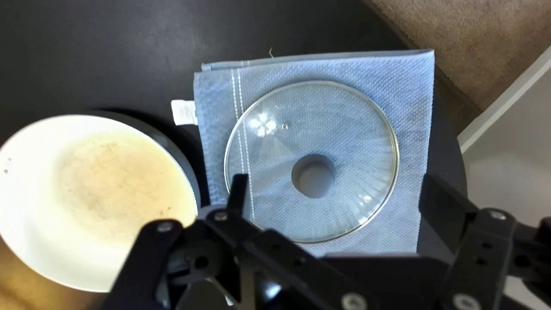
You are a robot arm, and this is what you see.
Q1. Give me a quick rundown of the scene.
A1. A clear glass lid with a round knob lies on a folded blue cloth on a dark surface. A round, pale-interior pan with a brownish stain sits to the left. Black gripper parts show along the bottom, and there's some brown carpet at the top right.

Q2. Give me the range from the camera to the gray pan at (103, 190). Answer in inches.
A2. 19.1 in

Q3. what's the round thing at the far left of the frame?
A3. a pan with a pale interior

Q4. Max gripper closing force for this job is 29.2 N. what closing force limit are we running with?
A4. 29.2 N

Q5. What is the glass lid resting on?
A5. The glass lid is lying on a folded blue cloth.

